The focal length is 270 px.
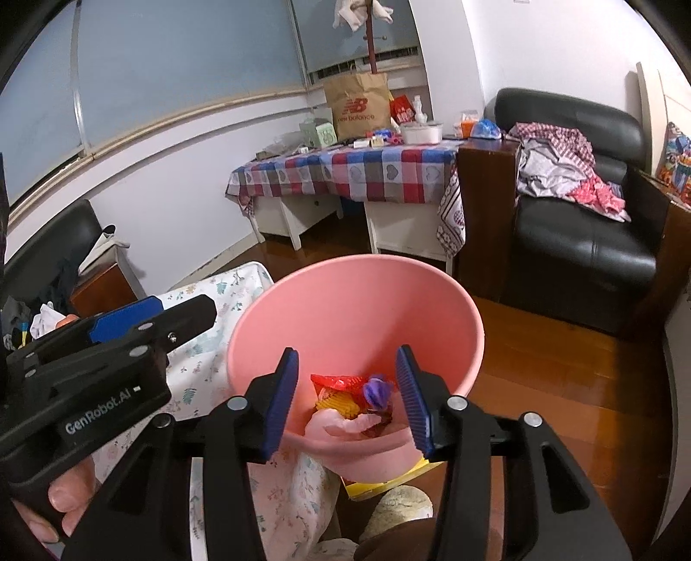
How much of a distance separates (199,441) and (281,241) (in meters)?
1.682

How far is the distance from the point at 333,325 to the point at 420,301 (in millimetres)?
117

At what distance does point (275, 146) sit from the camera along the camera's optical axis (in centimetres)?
131.7

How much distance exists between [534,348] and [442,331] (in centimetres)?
67.4

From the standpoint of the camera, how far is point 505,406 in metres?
0.570

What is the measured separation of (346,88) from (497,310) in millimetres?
1245

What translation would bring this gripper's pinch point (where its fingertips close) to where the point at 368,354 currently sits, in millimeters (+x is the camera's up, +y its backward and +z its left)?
(-67, -253, -31)

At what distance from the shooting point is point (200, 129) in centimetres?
114.2

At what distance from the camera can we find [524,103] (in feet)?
2.531

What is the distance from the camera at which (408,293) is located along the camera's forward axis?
0.300 m

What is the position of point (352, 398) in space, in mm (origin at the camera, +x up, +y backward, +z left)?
(-163, -354, -8)

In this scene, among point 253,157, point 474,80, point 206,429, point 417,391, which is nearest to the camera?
point 206,429

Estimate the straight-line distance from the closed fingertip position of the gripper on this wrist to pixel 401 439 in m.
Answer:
0.064

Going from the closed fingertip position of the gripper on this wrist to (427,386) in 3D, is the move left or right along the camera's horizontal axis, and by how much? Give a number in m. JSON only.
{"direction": "right", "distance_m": 0.028}

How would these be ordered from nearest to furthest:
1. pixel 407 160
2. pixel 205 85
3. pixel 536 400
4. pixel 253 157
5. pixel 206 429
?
pixel 206 429, pixel 536 400, pixel 407 160, pixel 205 85, pixel 253 157

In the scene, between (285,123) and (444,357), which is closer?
(444,357)

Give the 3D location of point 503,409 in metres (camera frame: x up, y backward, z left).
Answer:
(-0.336, -0.566, -0.420)

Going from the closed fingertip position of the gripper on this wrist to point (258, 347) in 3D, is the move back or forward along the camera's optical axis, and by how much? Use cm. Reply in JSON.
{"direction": "forward", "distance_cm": 12.7}

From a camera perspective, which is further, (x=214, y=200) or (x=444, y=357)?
(x=214, y=200)

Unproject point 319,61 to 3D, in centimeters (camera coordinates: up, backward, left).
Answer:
(162.6, -143.1, 19.8)

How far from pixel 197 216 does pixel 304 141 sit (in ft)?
2.503

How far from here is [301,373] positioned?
34.3cm

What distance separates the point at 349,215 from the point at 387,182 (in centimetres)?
89.2

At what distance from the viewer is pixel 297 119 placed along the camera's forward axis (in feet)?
5.566

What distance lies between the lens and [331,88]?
44.92 inches

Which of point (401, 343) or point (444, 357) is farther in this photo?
point (401, 343)

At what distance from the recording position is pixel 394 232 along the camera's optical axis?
110.7 cm
